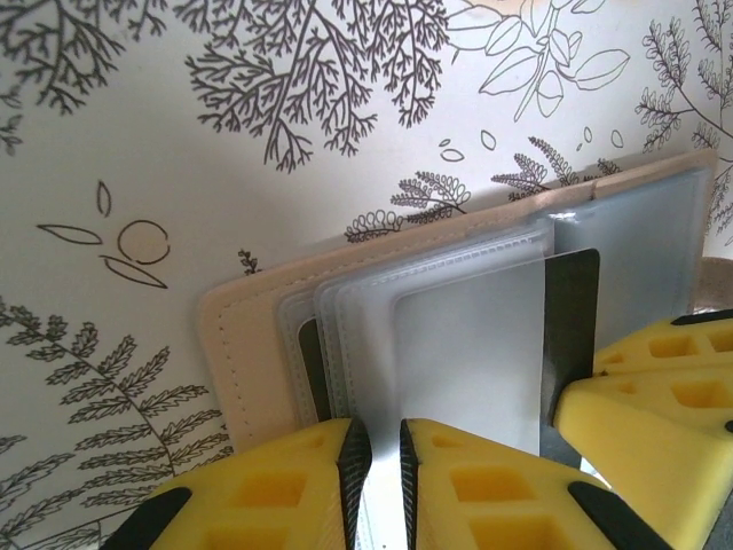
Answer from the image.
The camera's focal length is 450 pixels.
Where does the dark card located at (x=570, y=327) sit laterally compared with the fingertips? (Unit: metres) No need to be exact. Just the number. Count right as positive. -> 0.05
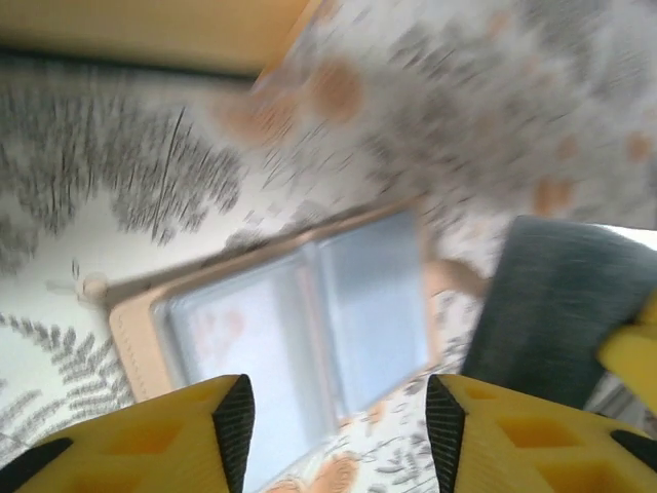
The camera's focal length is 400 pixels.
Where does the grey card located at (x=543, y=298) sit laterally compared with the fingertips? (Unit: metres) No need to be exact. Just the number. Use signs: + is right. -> 0.07
